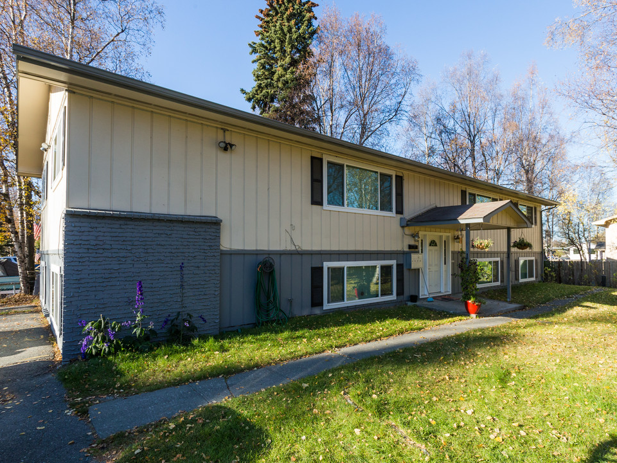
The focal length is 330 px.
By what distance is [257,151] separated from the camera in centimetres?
685

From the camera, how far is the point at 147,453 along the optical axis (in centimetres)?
263

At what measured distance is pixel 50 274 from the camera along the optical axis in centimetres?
698

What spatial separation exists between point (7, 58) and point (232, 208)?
12.7 meters

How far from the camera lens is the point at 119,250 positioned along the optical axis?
4957 mm

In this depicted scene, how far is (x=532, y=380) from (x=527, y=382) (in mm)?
120

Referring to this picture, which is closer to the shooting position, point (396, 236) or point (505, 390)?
point (505, 390)

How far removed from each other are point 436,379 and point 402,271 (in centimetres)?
570

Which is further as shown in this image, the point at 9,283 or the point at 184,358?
the point at 9,283

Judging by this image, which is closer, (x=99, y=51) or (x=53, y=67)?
(x=53, y=67)

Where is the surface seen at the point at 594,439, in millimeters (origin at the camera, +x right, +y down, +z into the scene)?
(2465, 1797, 2920)

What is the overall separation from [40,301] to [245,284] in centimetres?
716

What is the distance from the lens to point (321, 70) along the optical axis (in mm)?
16912

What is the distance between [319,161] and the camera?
311 inches

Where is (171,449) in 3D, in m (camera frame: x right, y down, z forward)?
(-1.13, 1.79, 2.69)

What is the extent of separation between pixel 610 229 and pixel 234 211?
24.5 meters

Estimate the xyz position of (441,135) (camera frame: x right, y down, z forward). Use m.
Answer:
(8.93, -6.49, 22.52)

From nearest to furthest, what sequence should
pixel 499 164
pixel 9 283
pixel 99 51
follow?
1. pixel 9 283
2. pixel 99 51
3. pixel 499 164

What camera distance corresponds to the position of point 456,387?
3.97m

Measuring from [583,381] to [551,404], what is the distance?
3.36ft

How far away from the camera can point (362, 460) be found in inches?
102

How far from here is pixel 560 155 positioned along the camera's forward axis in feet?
73.0

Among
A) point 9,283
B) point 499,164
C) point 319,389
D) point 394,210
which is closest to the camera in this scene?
point 319,389
